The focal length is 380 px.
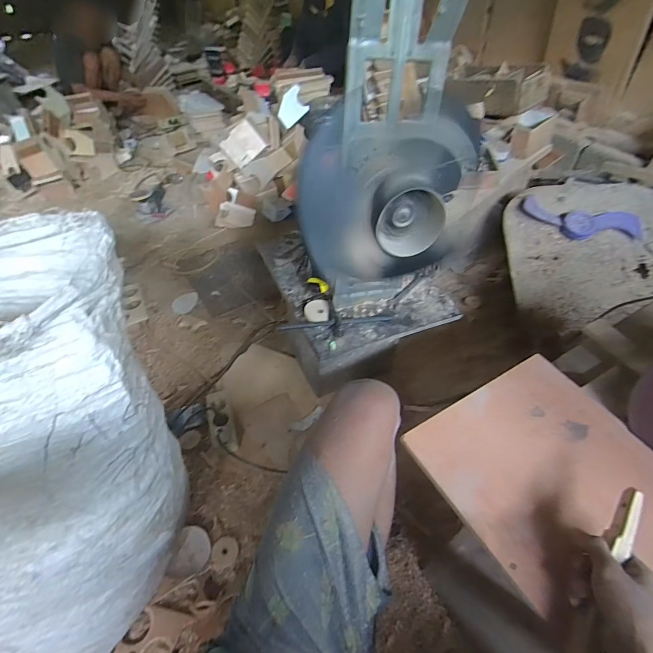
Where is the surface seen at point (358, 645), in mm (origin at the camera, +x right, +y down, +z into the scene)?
(38, 376, 431)

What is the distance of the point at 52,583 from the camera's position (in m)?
0.48

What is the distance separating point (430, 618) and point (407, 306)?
0.57m

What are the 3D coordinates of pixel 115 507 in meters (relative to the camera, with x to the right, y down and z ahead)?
(-0.268, 0.231, 0.474)

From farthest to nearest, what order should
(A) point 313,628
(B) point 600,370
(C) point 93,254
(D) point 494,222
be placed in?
(D) point 494,222 > (B) point 600,370 > (A) point 313,628 > (C) point 93,254

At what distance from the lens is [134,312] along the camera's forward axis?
51.81 inches

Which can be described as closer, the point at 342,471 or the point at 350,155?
the point at 342,471

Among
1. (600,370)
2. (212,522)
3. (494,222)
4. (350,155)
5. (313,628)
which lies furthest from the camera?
(494,222)

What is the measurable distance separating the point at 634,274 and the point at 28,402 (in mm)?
1516

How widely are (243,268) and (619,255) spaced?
1.28 meters

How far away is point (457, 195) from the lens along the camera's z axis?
1.26 meters

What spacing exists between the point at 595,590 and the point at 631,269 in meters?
1.16

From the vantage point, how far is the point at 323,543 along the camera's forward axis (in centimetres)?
43.6

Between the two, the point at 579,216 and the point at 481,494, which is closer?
the point at 481,494

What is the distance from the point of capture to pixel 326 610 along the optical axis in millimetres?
425

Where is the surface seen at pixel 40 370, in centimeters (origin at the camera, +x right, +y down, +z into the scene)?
(-27.2, 4.3, 36.0)

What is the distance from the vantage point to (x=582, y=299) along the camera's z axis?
1.12m

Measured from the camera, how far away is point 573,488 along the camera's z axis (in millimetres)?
491

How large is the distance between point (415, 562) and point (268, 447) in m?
0.40

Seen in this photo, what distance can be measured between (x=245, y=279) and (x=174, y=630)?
1037 mm

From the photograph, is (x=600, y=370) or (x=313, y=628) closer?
(x=313, y=628)

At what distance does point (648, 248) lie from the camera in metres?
1.21

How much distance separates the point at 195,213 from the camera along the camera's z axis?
1875 mm
